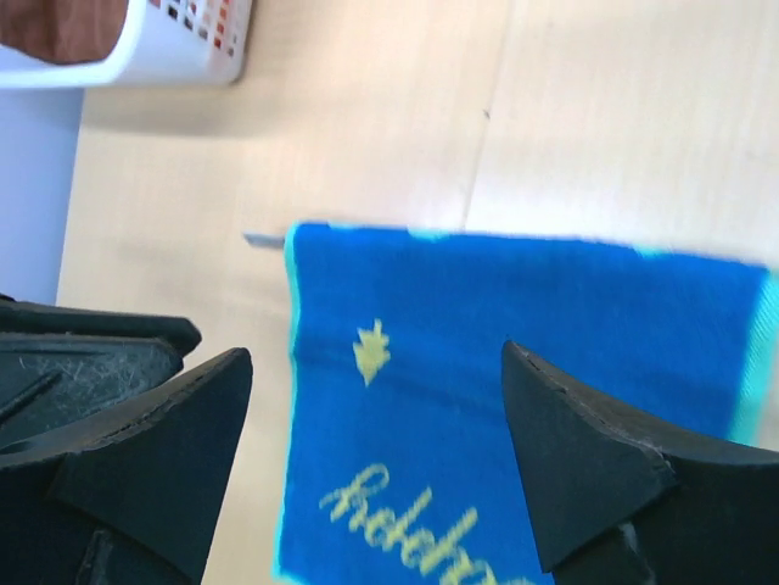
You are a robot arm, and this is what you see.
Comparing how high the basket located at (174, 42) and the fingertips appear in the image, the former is higher.
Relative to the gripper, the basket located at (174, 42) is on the left.
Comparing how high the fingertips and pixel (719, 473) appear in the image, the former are higher.
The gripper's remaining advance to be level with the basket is 0.24 m.
